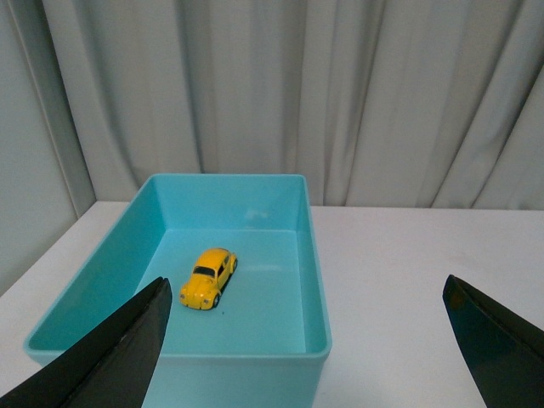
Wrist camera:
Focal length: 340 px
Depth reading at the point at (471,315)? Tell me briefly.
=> Depth: 8.8 centimeters.
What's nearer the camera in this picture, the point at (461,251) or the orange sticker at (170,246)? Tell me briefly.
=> There isn't an orange sticker in this view.
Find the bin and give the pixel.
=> (316,281)
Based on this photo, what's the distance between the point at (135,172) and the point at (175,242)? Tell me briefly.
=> 16.9 centimeters
